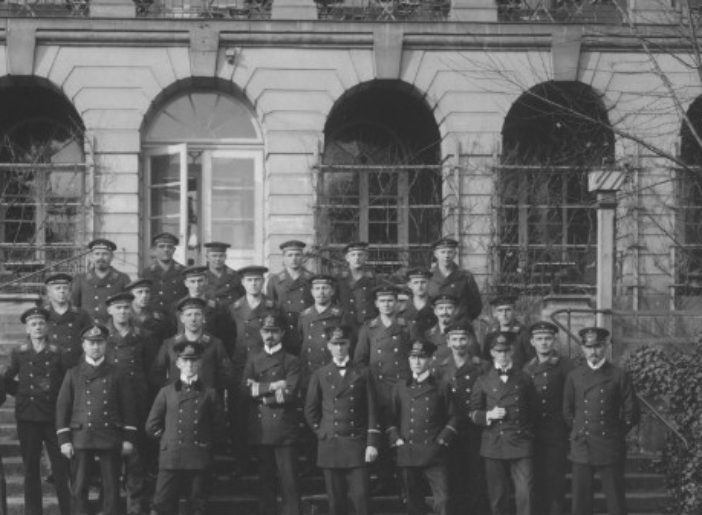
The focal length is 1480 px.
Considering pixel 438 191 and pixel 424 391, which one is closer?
pixel 424 391

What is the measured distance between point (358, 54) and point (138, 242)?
4314 mm

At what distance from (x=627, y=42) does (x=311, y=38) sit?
476 cm

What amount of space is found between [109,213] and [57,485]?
9312mm

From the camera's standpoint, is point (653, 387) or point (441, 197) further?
point (441, 197)

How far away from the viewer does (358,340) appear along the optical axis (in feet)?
44.0

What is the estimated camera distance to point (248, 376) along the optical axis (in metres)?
12.9

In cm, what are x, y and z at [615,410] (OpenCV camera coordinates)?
(225, 130, 1271)

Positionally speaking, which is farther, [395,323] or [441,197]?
[441,197]

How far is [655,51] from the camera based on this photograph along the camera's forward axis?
21.0 metres

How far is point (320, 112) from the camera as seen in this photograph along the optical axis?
2198 cm

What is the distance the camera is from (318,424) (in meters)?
12.6

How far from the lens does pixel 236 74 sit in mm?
21834

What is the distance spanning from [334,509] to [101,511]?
81.1 inches

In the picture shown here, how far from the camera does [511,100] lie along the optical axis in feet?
72.7

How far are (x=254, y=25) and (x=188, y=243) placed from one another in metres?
3.39

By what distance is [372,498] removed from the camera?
13474mm

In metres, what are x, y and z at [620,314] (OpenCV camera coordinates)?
(3.03, 0.64, 16.79)

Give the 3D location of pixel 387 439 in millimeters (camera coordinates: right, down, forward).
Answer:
(317, 1580, 12877)

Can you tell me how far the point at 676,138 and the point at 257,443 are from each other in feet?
34.1

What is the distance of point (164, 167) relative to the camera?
875 inches
